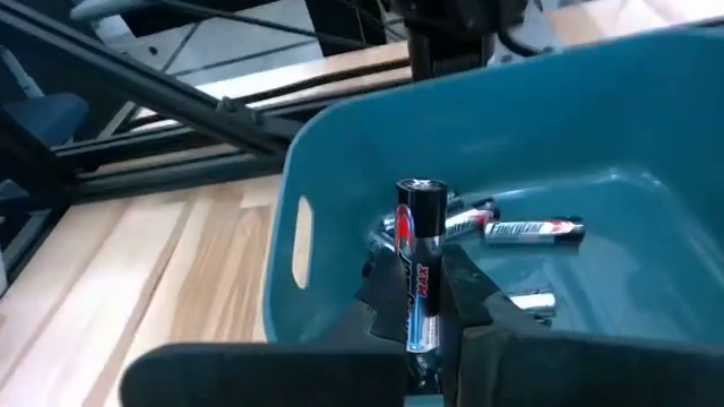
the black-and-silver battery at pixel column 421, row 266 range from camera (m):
0.093
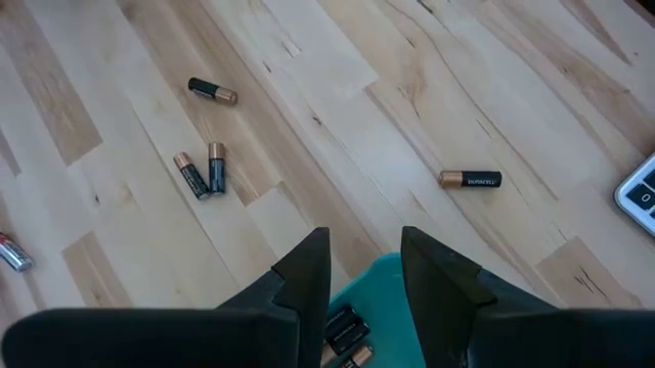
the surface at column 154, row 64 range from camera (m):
0.350
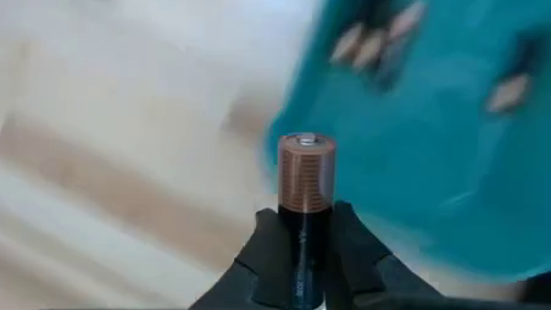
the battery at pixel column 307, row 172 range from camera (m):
0.088
